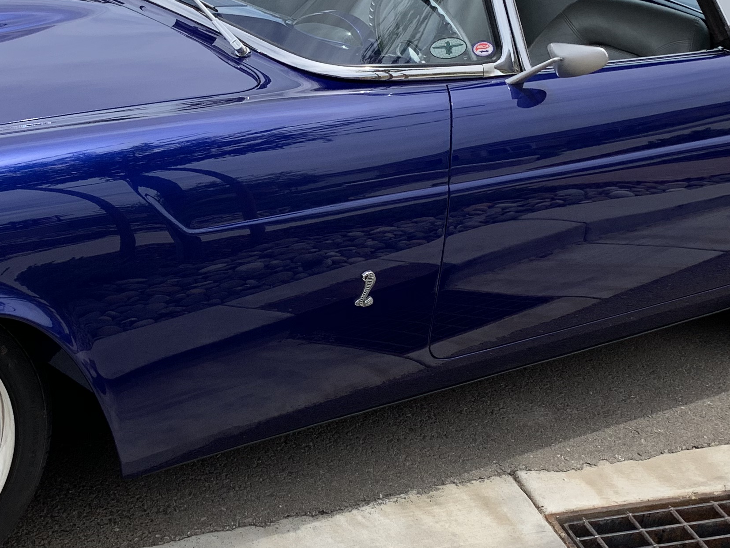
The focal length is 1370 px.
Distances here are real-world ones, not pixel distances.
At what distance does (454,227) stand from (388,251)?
18cm

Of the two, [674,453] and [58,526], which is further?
[674,453]

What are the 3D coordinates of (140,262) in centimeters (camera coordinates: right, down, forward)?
(-44, -2, 263)

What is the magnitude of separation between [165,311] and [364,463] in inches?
37.4

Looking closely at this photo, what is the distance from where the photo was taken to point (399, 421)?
3691 mm

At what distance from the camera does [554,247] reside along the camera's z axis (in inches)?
131

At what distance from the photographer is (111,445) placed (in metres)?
3.44

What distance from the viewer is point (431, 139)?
9.91ft

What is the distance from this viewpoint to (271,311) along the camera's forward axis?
287 centimetres

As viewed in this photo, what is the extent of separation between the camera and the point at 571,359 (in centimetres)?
415

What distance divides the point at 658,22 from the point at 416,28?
870 millimetres

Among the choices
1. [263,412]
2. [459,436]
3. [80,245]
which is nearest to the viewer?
[80,245]

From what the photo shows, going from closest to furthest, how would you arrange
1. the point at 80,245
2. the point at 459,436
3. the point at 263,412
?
the point at 80,245, the point at 263,412, the point at 459,436

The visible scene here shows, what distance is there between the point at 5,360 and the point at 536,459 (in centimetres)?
151

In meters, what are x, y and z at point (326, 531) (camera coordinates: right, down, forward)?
(-0.09, 0.58, 3.17)

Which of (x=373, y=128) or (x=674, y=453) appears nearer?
(x=373, y=128)

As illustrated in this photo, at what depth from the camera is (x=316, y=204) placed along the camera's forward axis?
2.86 meters

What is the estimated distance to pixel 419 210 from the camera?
303cm

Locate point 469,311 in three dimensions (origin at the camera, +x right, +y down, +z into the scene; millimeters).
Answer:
(237, 83, 3242)

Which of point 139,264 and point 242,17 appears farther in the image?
point 242,17

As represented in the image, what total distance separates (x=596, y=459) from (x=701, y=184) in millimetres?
746

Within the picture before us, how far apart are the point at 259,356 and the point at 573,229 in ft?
2.90

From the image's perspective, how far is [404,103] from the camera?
3037 millimetres
